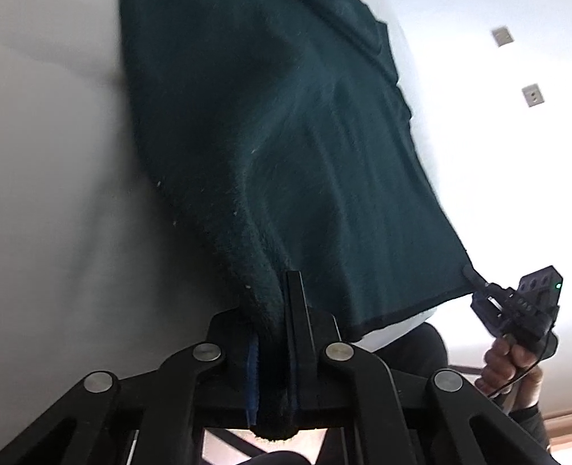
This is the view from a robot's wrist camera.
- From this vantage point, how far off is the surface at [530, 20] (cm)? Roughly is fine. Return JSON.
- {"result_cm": 125}
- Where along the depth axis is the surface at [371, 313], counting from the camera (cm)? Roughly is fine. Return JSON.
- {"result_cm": 25}
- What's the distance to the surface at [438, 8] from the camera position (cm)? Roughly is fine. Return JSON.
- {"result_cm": 157}
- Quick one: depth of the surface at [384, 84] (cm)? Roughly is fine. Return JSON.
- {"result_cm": 43}
